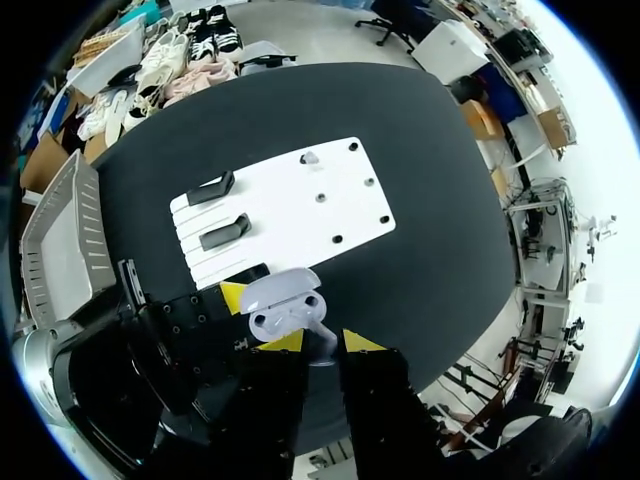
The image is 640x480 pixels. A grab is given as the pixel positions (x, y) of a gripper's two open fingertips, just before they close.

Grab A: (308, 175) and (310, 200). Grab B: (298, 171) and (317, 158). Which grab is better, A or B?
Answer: B

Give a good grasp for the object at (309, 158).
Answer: [[295, 153], [322, 174]]

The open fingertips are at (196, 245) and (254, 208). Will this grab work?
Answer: Yes

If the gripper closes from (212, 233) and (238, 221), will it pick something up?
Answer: No

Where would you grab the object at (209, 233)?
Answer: [[201, 253], [257, 215]]

